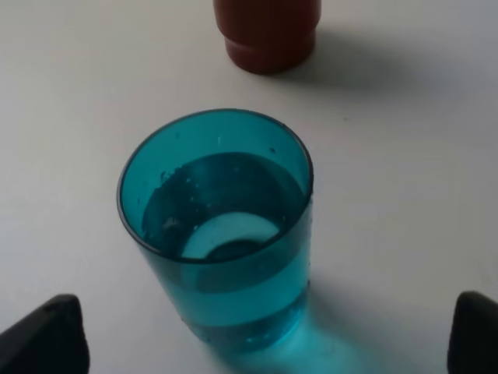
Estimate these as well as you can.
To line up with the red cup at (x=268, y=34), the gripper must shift right.
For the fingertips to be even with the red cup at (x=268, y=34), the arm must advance 9.4 in.
